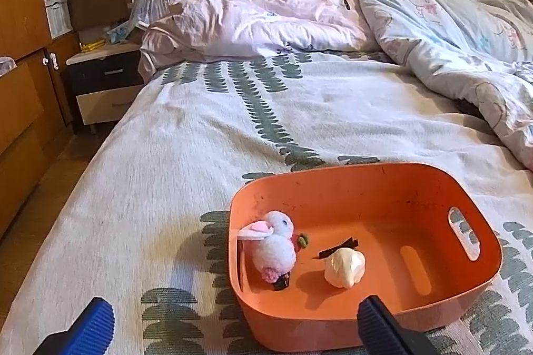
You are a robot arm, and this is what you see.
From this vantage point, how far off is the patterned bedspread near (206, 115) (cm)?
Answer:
~52.8 cm
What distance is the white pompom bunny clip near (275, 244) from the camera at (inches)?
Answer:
~10.1 in
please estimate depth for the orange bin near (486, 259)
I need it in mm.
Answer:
~188 mm
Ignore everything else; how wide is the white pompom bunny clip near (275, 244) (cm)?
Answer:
~4.0 cm
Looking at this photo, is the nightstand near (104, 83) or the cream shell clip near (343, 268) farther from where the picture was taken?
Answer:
the nightstand
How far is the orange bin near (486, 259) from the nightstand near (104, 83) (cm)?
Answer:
~156.9 cm
